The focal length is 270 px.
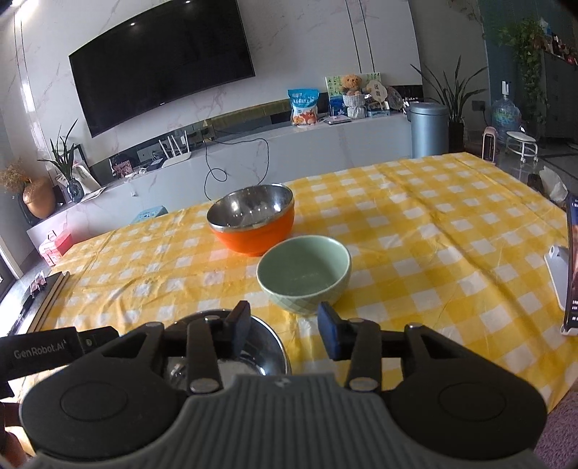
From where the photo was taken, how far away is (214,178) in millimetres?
1495

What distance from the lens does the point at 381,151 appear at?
4.925ft

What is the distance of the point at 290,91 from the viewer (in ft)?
4.842

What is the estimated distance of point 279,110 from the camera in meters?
1.568

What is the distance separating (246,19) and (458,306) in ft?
5.707

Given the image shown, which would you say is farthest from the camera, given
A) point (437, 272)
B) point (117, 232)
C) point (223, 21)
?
point (223, 21)

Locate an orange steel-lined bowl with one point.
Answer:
(252, 222)

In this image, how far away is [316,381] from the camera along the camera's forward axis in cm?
5.7

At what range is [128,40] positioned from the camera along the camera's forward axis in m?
1.074

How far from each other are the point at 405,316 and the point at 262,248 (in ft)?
0.638

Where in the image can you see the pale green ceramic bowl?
[304, 272]

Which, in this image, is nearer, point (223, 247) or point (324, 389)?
point (324, 389)

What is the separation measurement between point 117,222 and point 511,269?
1927 mm

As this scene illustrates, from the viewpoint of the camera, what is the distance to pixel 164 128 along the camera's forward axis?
1519 mm

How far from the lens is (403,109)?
1457 millimetres

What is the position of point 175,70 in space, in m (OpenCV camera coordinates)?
(-0.642, -1.008, 1.251)

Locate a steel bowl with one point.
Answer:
[249,355]

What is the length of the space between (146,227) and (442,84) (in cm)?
203.5

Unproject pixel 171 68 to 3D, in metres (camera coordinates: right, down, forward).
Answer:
(-0.666, -1.024, 1.238)

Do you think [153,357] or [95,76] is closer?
[153,357]
